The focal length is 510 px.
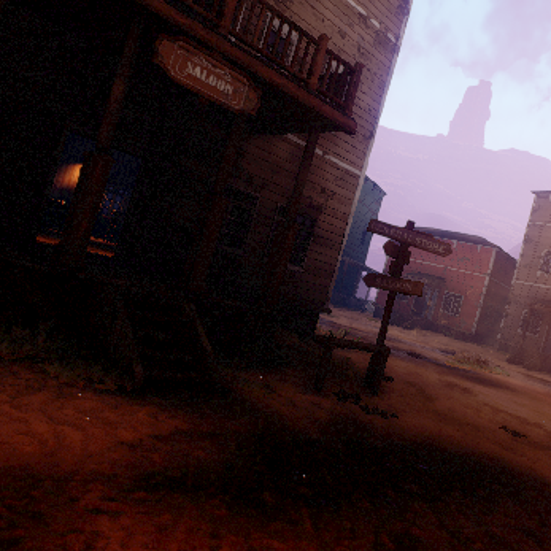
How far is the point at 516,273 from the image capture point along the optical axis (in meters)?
32.1

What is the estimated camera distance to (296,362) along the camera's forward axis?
1029 centimetres

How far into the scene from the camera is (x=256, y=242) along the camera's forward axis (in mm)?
12641

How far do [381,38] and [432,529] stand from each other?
1322cm

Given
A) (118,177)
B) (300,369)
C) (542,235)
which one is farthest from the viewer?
(542,235)

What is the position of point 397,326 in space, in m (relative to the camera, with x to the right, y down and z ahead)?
(8.33, 3.36, 33.46)

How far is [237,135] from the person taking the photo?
8590 millimetres

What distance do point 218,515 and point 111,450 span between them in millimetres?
1170

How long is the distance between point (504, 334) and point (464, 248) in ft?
21.8

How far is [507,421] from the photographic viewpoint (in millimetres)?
10082

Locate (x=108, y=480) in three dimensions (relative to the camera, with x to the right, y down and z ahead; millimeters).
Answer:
(-1178, 1475, 3875)

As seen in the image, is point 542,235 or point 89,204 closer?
point 89,204

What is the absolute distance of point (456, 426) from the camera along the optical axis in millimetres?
8441

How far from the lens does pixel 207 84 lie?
295 inches

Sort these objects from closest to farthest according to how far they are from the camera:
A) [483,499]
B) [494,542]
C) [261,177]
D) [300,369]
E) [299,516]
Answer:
[299,516] < [494,542] < [483,499] < [300,369] < [261,177]

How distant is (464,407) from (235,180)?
719cm

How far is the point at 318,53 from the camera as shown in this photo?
8.76 metres

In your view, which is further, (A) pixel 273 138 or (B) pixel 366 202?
(B) pixel 366 202

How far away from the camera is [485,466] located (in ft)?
21.7

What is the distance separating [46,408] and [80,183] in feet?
11.6

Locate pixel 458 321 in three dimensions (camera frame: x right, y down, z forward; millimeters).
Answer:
(12883, 3184, 34441)

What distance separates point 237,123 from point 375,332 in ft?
55.8

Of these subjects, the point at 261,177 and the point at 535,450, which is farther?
the point at 261,177
